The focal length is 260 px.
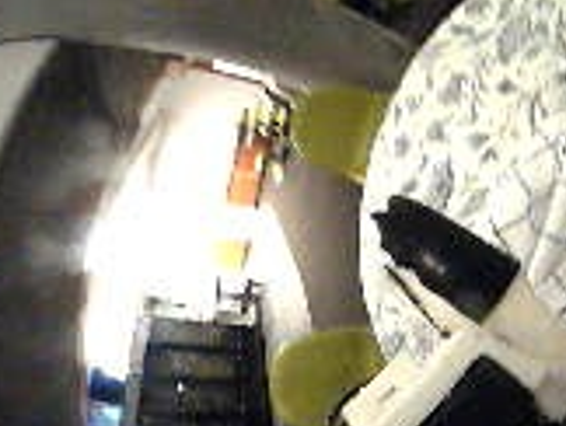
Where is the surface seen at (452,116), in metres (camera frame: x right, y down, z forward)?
(0.353, -0.214, 0.488)

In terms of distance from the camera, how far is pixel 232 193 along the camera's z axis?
5.208 m

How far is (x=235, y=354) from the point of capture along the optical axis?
3.537 metres

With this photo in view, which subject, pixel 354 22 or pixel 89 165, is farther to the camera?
pixel 89 165

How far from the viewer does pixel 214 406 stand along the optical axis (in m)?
2.995

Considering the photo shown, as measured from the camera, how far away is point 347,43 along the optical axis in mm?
1497

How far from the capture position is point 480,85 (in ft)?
1.380

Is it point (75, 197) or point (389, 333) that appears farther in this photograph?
point (75, 197)

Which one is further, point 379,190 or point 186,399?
point 186,399

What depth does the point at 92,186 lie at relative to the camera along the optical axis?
232.7 cm

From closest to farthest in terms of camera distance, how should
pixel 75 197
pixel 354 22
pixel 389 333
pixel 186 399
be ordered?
pixel 389 333
pixel 354 22
pixel 75 197
pixel 186 399

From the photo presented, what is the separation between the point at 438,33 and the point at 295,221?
310.7cm

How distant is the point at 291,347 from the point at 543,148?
3.371 feet

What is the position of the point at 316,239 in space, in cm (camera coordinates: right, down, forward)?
(35.9, 28.2, 287.8)

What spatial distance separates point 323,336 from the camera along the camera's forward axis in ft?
3.288

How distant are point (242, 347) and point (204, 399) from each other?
939 mm

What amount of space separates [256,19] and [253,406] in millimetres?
4162

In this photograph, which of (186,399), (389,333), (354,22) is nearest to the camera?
(389,333)

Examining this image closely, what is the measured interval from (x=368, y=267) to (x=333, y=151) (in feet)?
3.012

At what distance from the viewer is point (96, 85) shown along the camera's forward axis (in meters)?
1.823

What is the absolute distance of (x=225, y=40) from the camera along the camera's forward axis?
57.43 inches

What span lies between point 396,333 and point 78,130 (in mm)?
2479

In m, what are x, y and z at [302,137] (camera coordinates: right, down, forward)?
(0.101, -0.414, 1.444)
